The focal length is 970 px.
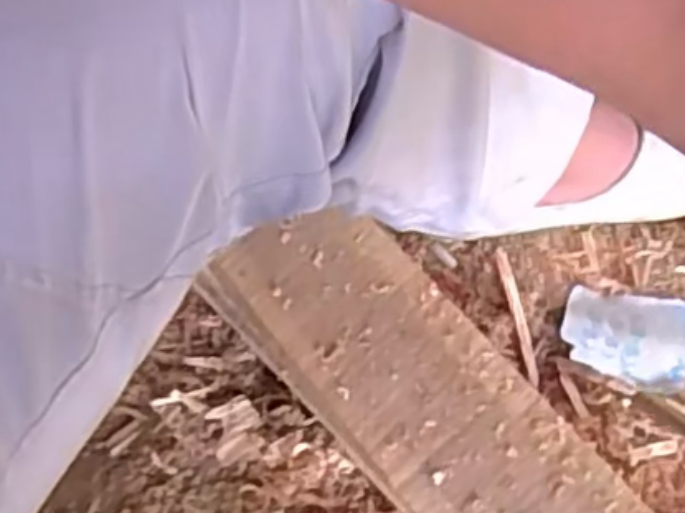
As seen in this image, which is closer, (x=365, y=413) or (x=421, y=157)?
(x=421, y=157)

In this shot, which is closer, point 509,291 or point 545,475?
point 545,475

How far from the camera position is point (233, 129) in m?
0.307

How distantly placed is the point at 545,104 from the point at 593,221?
0.248m

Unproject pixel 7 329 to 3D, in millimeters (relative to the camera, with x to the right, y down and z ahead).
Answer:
(-116, 25, 337)

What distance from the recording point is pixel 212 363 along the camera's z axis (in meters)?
0.697

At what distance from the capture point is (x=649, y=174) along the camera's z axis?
0.722 m

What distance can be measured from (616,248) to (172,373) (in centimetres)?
35.8

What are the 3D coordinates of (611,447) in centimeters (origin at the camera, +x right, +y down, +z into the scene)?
(19.7, 14.0, 70.5)

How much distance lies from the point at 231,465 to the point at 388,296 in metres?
0.162

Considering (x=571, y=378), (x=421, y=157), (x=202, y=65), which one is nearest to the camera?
(x=202, y=65)

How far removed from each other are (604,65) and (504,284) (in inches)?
20.76

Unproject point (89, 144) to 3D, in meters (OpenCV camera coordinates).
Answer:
(-0.076, -0.034, 0.294)

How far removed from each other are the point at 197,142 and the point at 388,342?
379mm

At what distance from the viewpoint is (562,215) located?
2.423 ft

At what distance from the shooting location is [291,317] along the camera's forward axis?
66.3cm

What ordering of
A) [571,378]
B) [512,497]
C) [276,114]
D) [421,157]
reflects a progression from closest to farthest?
[276,114]
[421,157]
[512,497]
[571,378]

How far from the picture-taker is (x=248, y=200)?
359mm

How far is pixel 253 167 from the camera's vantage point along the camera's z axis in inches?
13.13

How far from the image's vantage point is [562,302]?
0.749m

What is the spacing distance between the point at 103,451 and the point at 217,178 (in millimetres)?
425

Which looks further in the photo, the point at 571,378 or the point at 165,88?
the point at 571,378

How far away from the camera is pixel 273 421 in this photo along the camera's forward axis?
675 millimetres
